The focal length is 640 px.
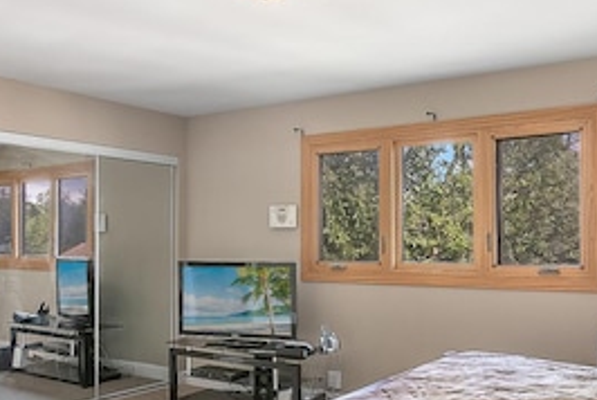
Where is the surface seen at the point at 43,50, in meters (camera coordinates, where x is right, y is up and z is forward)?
(-1.53, 0.89, 3.93)

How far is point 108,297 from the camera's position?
17.2 ft

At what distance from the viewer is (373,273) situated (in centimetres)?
485

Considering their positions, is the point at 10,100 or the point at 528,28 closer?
the point at 528,28

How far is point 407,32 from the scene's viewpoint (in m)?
3.63

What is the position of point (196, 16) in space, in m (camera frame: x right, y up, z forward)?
(-0.52, 0.93, 3.36)

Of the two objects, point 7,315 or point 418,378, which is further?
point 7,315

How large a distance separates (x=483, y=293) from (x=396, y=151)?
1.23 meters

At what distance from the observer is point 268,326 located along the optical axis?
4.91 metres

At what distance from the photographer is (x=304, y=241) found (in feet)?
17.1

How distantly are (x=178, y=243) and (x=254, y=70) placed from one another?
211 cm

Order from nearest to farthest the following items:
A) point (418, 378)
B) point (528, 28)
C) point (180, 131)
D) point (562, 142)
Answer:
point (418, 378)
point (528, 28)
point (562, 142)
point (180, 131)

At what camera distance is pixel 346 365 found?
4.93 metres

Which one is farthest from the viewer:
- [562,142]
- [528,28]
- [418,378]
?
[562,142]

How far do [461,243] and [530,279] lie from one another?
0.55 metres

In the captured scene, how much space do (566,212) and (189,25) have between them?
8.61 feet

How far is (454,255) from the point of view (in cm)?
455

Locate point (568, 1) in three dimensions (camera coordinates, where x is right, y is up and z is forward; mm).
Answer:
(1301, 946, 3131)

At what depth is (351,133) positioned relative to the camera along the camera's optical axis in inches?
199

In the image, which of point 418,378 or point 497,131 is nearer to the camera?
point 418,378

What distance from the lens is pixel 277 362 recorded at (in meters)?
4.61

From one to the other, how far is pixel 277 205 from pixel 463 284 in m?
1.72

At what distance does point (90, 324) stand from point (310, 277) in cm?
180
